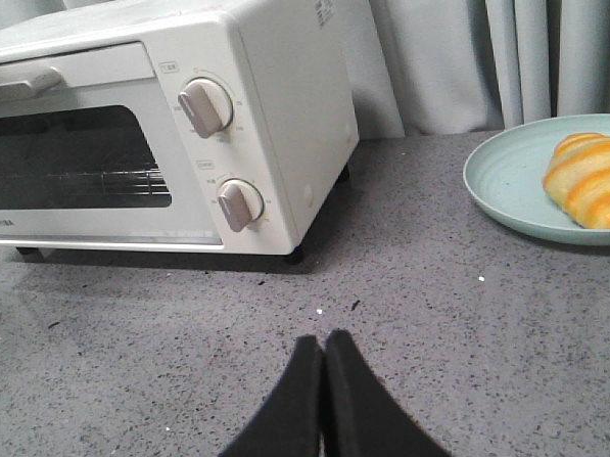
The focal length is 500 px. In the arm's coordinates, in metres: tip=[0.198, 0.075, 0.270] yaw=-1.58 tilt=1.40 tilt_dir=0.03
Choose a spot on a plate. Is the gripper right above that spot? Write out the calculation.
Plate: at (504, 171)
Where the gripper would land: below the image
Error right in the image: about 0.146 m
Error up in the image: about 0.354 m
Image right, in the arm's axes = (cos(yaw), sin(yaw)) = (cos(-1.58), sin(-1.58)) = (-0.009, -1.000)
Image up, in the arm's axes = (-sin(yaw), cos(yaw)) = (1.000, -0.009)
Move = error right * image right + error up * image up = 0.146 * (-0.009, -1.000) + 0.354 * (1.000, -0.009) = (0.353, -0.149) m
Goal = tip + move = (0.198, 0.075) + (0.353, -0.149) = (0.551, -0.074) m
Length of the move = sqrt(0.353^2 + (-0.149)^2) = 0.383 m
Lined up (within 0.02 m)? 0.383 >= 0.02, so no
